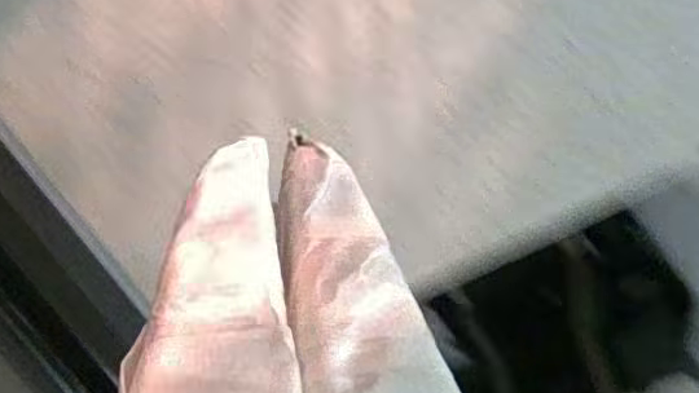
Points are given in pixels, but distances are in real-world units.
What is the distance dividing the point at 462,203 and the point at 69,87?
0.165 m

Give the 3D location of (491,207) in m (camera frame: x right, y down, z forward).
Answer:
(0.049, 0.004, 0.319)

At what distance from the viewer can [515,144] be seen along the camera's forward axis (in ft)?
1.007

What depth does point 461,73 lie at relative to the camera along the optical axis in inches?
11.91

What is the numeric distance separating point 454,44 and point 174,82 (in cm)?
10.9

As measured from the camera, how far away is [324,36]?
309mm

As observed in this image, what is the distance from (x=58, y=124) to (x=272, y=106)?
0.311 feet

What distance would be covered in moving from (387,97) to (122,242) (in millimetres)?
134

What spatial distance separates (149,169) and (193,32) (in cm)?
6.3

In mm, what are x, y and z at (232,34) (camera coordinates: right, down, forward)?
(-45, -62, 316)

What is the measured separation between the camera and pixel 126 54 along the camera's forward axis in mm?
328

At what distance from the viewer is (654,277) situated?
0.964 m

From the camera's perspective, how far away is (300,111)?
1.057 ft

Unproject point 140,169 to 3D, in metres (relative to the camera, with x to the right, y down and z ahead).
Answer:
(-0.089, -0.011, 0.345)

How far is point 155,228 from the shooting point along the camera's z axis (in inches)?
13.99

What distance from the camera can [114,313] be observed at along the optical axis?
1.148ft

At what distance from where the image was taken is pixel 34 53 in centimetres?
33.2
